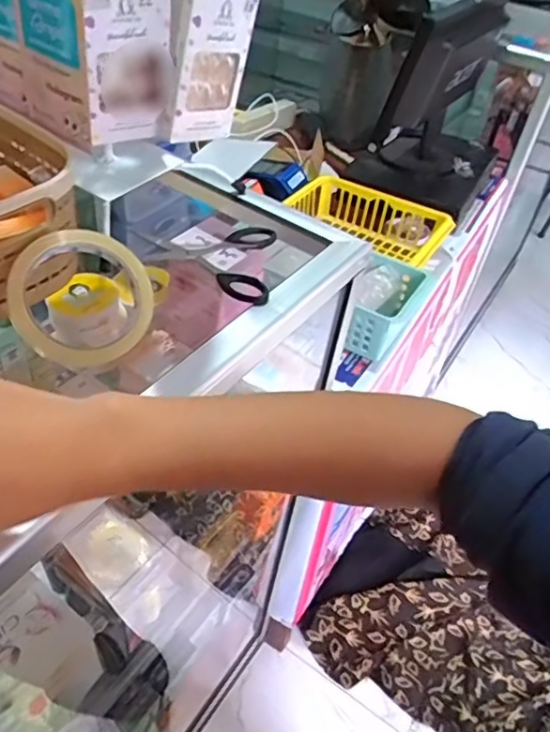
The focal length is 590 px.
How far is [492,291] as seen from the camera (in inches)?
80.31

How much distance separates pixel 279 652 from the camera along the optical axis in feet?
4.223

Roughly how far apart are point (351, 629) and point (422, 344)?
0.677 metres

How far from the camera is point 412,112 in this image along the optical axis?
0.962m

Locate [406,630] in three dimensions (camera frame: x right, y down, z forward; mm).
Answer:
(292, 585, 1344)

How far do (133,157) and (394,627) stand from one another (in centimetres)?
118.3

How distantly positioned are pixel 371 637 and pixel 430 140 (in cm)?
104.6

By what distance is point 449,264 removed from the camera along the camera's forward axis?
0.979 meters

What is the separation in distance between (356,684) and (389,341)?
85.2cm

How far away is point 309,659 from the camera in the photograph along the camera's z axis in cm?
128.3

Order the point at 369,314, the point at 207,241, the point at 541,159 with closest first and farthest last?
1. the point at 207,241
2. the point at 369,314
3. the point at 541,159

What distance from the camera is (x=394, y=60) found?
1193mm

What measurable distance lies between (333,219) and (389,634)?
913 mm

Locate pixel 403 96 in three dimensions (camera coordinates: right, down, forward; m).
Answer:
(0.203, -0.428, 0.922)

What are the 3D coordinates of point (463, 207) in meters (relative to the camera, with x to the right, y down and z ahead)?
(0.344, -0.291, 1.078)

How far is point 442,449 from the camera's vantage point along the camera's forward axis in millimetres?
321

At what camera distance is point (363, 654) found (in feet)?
4.242

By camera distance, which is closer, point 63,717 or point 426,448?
point 426,448

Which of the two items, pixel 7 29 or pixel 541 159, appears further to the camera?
pixel 541 159

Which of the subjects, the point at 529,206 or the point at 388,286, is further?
the point at 529,206

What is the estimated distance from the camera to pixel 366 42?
3.776 ft

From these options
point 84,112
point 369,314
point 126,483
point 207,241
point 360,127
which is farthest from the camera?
point 360,127

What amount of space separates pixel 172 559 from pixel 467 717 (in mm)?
685
